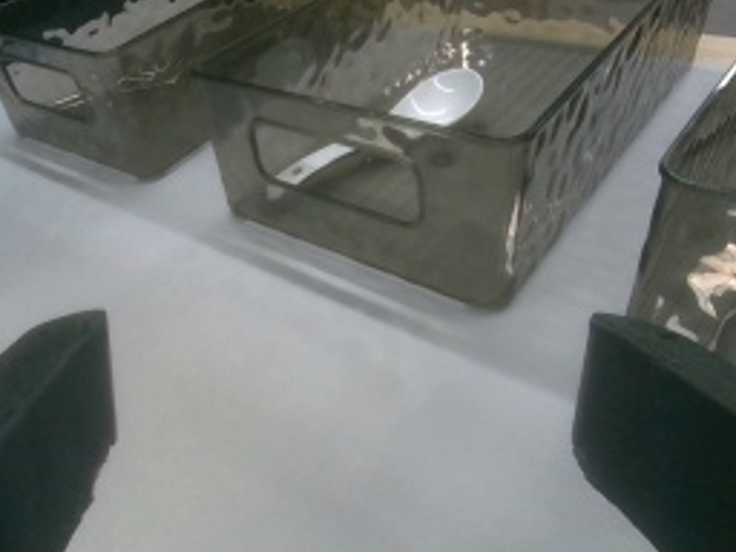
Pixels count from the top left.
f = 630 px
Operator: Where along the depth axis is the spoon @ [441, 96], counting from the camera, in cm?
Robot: That's 34.9 centimetres.
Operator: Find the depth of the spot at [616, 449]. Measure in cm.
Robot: Roughly 9.2 centimetres from the viewpoint.
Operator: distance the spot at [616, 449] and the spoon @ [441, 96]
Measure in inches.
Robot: It's about 11.2 inches.
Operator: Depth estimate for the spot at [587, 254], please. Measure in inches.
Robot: I'd say 10.9 inches.
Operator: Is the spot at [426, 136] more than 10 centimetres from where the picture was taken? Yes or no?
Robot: yes
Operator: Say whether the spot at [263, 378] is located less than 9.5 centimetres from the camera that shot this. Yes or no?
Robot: no
